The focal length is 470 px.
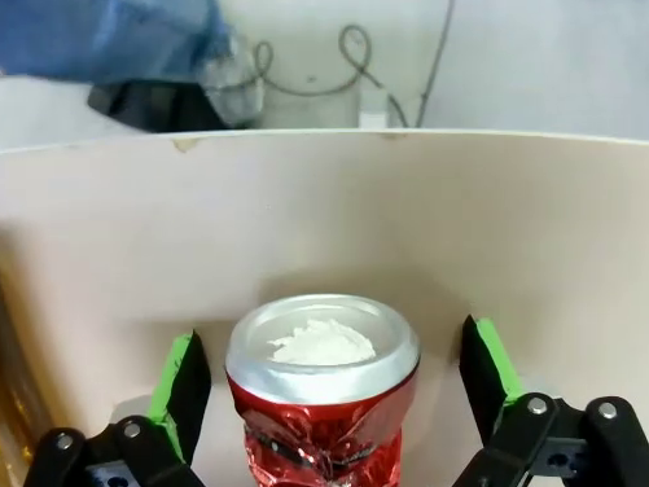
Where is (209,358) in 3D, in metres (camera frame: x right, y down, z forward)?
(-0.038, 0.038, 0.152)

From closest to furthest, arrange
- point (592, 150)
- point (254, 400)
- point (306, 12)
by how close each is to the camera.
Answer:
point (254, 400) < point (592, 150) < point (306, 12)

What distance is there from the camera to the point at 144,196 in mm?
134

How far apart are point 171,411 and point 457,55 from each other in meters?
0.98

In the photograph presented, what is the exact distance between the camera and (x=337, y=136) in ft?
0.42

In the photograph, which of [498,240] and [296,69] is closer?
[498,240]

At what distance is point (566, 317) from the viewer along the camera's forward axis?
14.8 centimetres

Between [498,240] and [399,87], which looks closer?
[498,240]

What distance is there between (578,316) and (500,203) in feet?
0.18

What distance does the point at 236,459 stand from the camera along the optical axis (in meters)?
0.17

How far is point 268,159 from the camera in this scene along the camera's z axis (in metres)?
0.13

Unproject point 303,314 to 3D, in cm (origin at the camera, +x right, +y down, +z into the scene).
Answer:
(-0.6, 1.9, 12.7)

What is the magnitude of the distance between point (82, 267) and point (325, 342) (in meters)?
0.09

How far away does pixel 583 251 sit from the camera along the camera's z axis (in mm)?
141

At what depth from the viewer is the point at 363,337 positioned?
115 millimetres

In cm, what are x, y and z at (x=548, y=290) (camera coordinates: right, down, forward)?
(7.5, 1.6, 14.5)

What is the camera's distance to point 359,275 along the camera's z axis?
14.2 centimetres

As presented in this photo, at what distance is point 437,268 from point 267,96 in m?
0.89

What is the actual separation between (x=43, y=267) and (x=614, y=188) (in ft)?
0.63

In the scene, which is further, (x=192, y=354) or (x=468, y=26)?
(x=468, y=26)

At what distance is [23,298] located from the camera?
0.14 meters

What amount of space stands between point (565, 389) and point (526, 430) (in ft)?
0.28

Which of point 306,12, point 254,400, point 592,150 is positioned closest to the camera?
point 254,400
